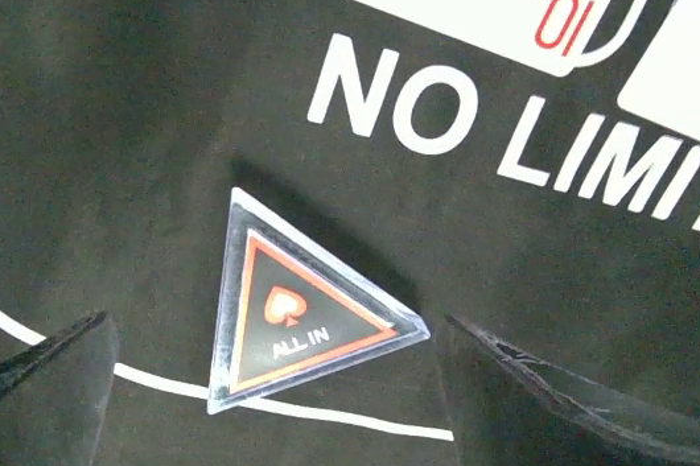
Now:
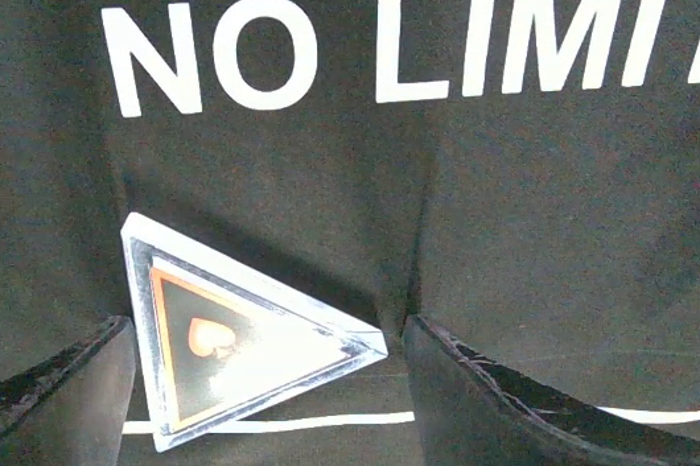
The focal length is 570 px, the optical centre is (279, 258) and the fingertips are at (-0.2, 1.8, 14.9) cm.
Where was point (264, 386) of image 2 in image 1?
[319, 357]
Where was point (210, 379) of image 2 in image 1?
[274, 346]
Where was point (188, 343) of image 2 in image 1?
[263, 309]
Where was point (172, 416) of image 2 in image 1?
[232, 377]
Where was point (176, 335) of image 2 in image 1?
[254, 300]
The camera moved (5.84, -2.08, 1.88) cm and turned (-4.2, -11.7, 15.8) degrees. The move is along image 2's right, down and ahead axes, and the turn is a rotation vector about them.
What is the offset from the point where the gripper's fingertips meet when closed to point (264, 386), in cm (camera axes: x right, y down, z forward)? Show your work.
Match in image 1: (319, 357)
Lens distortion: small
Without the rotation = (319, 357) rotated by (4.2, 11.7, -15.8) degrees = (458, 287)
Disparity in x = 458 - 264 = 194 px
Pixels from centre = 458 - 279 = 179 px
Depth = (focal length * move right - pixels from centre * move ahead) / disparity = (570 * 5.84 - 179 * 1.88) / 194 = (3328.8 - 336.52) / 194 = 2992.28 / 194 = 15.4 cm
Right of the camera = (x - centre x) * depth / focal length = (264 - 279) * 15.4 / 570 = -0.4 cm
Down from the camera = (y - centre y) * depth / focal length = (386 - 258) * 15.4 / 570 = 3.5 cm
Offset = (right, down, depth) - fingertips = (-0.4, 3.5, 15.4) - (-0.2, 1.8, 14.9) = (-0.2, 1.7, 0.5) cm
Between the fingers? maybe
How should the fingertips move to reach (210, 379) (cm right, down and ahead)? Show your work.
Match in image 1: (274, 346)
Lens distortion: small
Without the rotation = (274, 346) rotated by (4.2, 11.7, -15.8) degrees = (409, 287)
Disparity in x = 409 - 210 = 199 px
Pixels from centre = 409 - 279 = 130 px
Depth = (focal length * move right - pixels from centre * move ahead) / disparity = (570 * 5.84 - 130 * 1.88) / 199 = (3328.8 - 244.4) / 199 = 3084.4 / 199 = 15.5 cm
Right of the camera = (x - centre x) * depth / focal length = (210 - 279) * 15.5 / 570 = -1.9 cm
Down from the camera = (y - centre y) * depth / focal length = (379 - 258) * 15.5 / 570 = 3.3 cm
Offset = (right, down, depth) - fingertips = (-1.9, 3.3, 15.5) - (-0.2, 1.8, 14.9) = (-1.7, 1.5, 0.6) cm
Between the fingers? maybe
